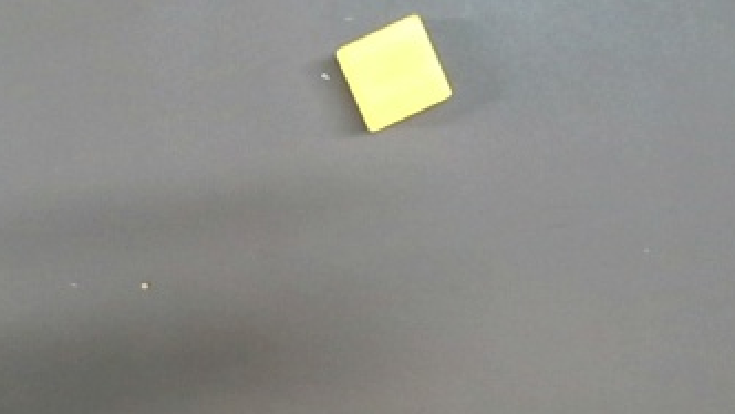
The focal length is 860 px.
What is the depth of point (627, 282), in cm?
53.2
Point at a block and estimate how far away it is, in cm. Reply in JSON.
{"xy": [392, 71], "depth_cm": 46.4}
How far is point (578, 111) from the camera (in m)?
0.512
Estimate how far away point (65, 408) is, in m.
0.558
